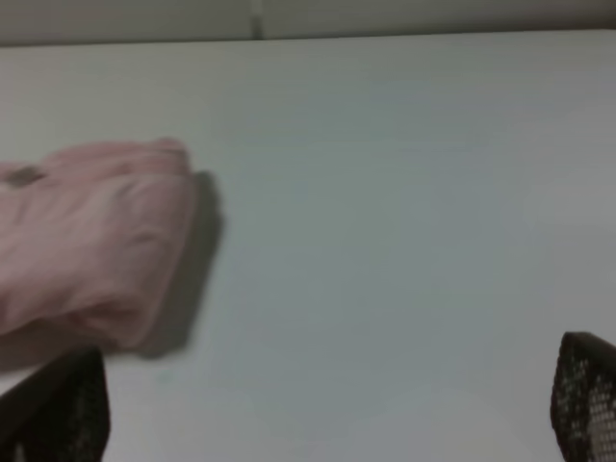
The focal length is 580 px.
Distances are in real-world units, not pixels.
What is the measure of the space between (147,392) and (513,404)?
24.0 centimetres

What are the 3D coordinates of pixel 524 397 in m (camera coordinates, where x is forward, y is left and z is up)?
(0.380, -0.137, -0.106)

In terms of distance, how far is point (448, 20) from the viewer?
2.088 ft

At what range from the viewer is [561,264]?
44.7cm

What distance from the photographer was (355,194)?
0.503 m

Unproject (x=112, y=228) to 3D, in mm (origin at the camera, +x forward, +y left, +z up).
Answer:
(409, 137, 2)

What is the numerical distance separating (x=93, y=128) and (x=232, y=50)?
17.5 cm

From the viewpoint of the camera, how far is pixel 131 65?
24.79 inches

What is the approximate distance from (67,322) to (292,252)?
0.170 meters

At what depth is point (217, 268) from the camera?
457mm

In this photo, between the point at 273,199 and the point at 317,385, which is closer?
the point at 317,385

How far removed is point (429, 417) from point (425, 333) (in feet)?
0.199

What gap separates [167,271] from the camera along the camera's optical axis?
42.4cm

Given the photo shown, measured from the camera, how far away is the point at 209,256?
465mm

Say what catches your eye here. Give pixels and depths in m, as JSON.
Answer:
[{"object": "towel", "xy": [88, 242], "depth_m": 0.397}]

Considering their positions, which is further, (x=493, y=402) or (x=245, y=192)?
(x=245, y=192)

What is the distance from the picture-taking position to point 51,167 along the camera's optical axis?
479 millimetres

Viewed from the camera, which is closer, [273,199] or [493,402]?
[493,402]
